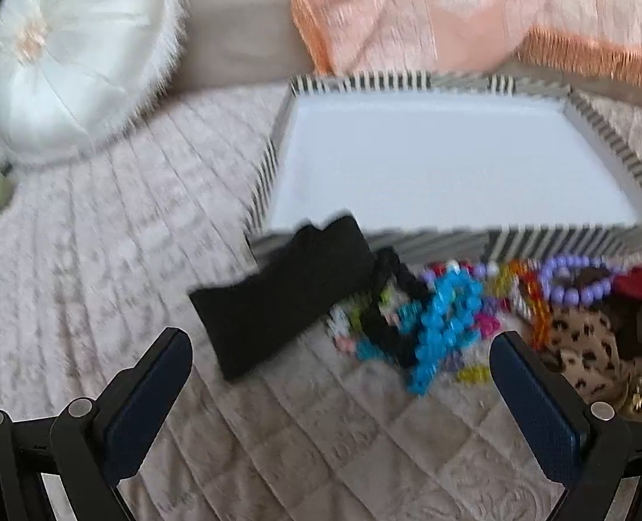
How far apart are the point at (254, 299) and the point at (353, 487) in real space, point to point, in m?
Approx. 0.104 meters.
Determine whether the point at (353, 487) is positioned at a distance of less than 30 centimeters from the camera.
Yes.
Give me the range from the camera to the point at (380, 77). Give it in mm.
Approx. 336 millimeters.
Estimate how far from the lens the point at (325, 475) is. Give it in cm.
Approx. 14.7 centimeters.
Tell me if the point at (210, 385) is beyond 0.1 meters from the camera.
Yes.
